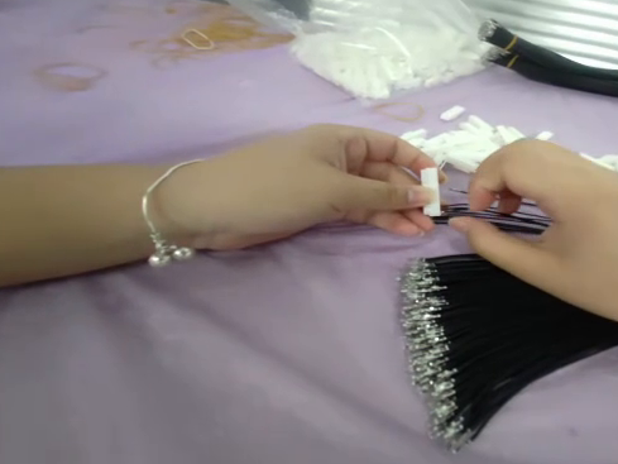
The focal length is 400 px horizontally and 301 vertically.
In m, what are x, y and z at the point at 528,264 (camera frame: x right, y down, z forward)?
(0.093, 0.020, 0.157)

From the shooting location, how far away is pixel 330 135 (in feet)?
0.598

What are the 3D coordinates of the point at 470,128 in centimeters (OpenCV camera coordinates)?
(13.0, -11.1, 29.4)

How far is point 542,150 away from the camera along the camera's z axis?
0.148 meters

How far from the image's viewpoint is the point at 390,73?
351 mm

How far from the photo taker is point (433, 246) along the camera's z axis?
205mm

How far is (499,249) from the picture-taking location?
16.7 centimetres

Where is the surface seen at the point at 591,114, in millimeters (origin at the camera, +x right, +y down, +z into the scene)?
(290, -161, 339)

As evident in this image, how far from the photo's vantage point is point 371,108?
323 mm

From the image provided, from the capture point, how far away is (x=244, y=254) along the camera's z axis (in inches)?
8.18

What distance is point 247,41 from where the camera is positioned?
429 mm

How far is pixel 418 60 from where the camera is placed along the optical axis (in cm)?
37.3
